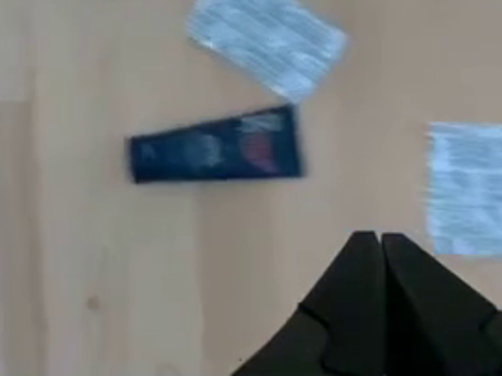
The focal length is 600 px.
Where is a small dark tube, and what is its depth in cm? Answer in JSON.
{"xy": [229, 150], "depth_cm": 35.7}
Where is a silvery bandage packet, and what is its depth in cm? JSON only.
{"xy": [497, 201], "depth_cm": 38.1}
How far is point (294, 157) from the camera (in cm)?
37.2
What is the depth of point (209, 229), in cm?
36.9
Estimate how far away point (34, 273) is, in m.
0.361
